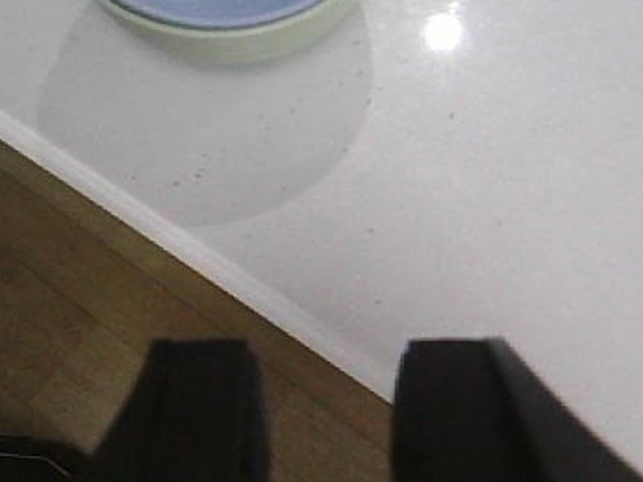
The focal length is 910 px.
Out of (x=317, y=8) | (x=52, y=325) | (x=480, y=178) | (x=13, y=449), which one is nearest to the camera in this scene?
(x=317, y=8)

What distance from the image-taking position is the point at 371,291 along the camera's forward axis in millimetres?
348

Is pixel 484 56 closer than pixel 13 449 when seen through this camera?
Yes

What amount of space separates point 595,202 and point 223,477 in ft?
0.996

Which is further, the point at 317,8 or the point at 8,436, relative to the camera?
the point at 8,436

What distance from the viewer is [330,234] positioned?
0.356m

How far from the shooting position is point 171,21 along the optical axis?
31.9 cm

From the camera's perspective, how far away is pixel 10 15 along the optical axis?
1.296 ft

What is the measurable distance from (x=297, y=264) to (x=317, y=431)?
0.757 metres

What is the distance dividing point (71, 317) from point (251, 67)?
2.669 feet

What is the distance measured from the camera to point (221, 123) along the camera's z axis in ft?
1.229

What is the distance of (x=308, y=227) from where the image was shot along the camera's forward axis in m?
0.358

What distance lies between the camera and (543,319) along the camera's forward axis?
344mm

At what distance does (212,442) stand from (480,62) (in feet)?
1.056

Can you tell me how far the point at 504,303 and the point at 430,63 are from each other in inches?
4.22

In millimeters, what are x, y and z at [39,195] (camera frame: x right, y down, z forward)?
(-368, -60, 1189)

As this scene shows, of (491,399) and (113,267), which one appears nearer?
(491,399)

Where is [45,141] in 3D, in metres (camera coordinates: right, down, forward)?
(-0.114, -0.041, 0.372)

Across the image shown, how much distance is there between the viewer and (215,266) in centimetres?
35.2

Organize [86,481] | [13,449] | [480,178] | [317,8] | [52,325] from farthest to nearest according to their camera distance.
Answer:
[52,325]
[13,449]
[480,178]
[317,8]
[86,481]

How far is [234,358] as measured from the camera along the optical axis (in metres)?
0.098

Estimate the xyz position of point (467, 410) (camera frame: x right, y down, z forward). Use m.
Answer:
(0.014, 0.017, 0.092)

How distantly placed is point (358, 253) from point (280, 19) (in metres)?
0.094
